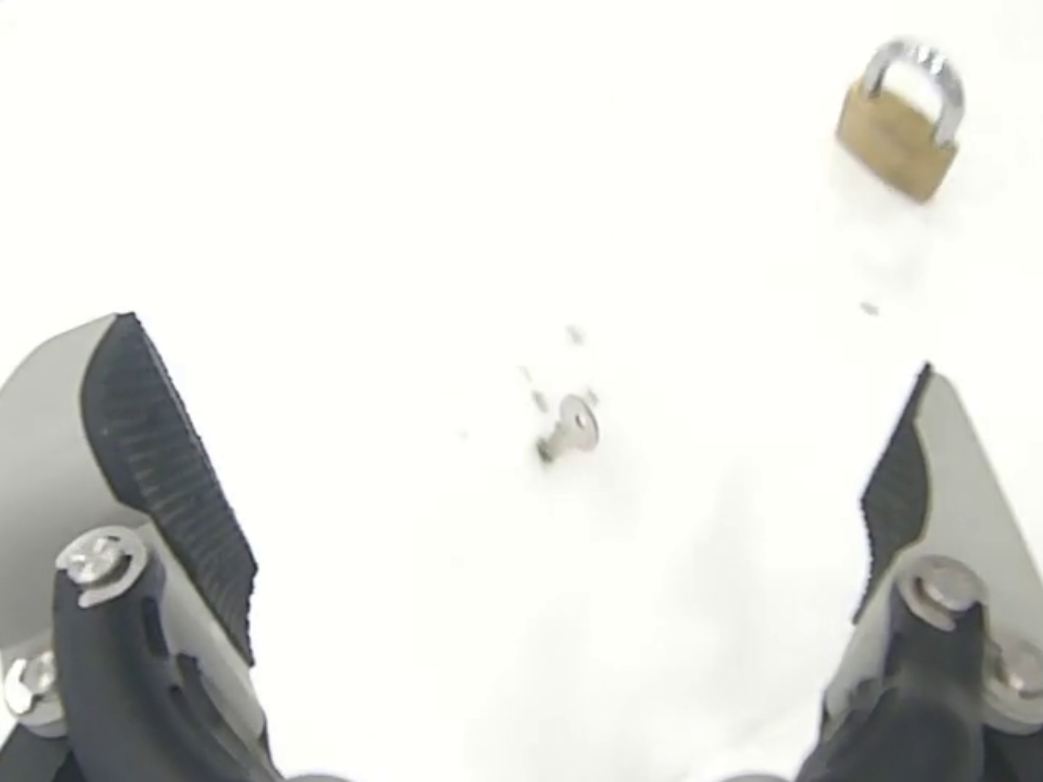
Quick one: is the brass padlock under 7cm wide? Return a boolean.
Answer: true
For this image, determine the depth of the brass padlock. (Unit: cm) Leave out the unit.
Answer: 27.4
